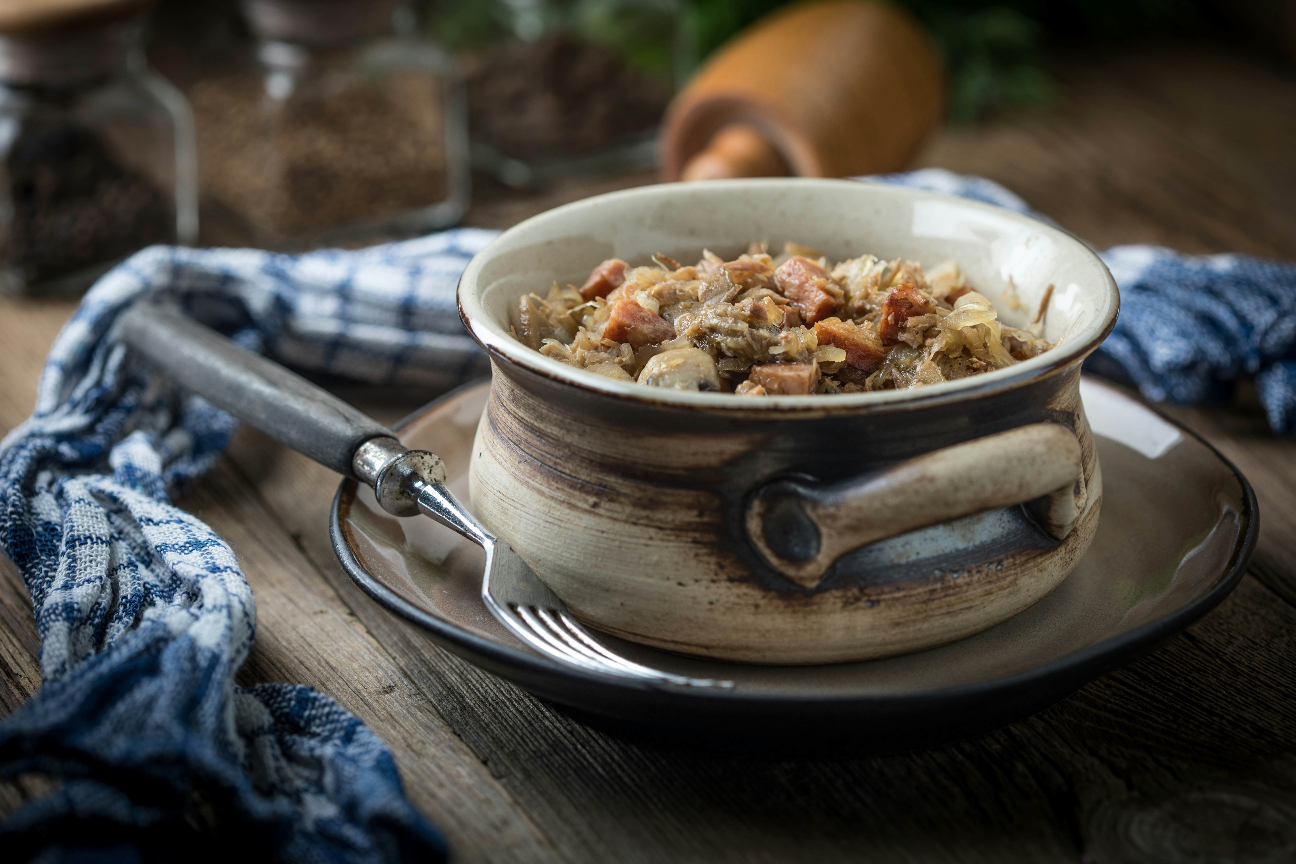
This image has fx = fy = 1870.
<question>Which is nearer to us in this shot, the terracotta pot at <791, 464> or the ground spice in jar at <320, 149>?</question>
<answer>the terracotta pot</answer>
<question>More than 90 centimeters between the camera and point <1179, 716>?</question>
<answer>no</answer>
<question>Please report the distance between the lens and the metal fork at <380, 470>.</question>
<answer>39.4 centimeters</answer>
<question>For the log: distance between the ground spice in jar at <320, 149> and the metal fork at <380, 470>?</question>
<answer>30.2 centimeters</answer>
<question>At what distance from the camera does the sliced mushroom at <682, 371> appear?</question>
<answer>37.1 centimeters</answer>
